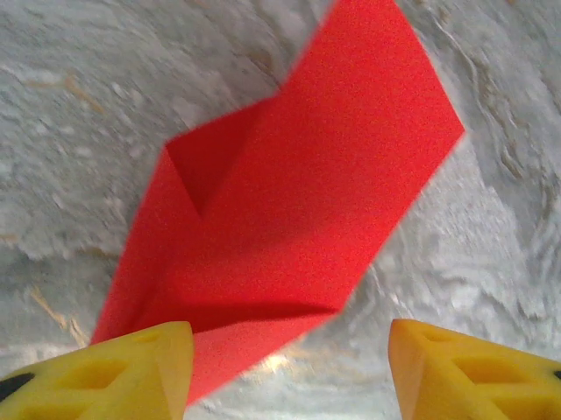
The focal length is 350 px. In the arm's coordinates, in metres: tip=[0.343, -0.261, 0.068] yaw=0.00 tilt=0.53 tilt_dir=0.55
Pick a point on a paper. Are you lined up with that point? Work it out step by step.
Paper: at (298, 201)
Going straight down, the gripper lands at: (238, 284)
Gap right in the picture: about 0.024 m
Gap up in the picture: about 0.031 m
Picture right, in the arm's axes = (cos(yaw), sin(yaw)) = (cos(0.00), sin(0.00)) = (1.000, 0.000)
Picture up, in the arm's axes = (-sin(yaw), cos(yaw)) = (0.000, 1.000)
Move = gap right * picture right + gap up * picture up = 0.024 * (1.000, 0.000) + 0.031 * (0.000, 1.000) = (0.024, 0.031) m
New position = tip + move = (0.343, -0.261) + (0.024, 0.031) = (0.367, -0.230) m
Length of the move = sqrt(0.024^2 + 0.031^2) = 0.039 m
Lined up (within 0.02 m)? 0.039 >= 0.02, so no
